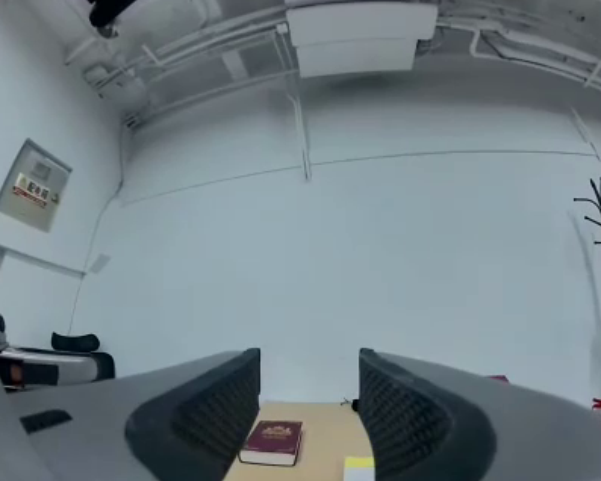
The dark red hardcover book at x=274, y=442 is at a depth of 53 cm.
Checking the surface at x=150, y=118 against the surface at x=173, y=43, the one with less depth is the surface at x=173, y=43.
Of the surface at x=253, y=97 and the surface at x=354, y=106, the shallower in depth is the surface at x=354, y=106.
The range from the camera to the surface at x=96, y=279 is 148 cm.
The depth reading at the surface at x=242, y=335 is 115 cm.
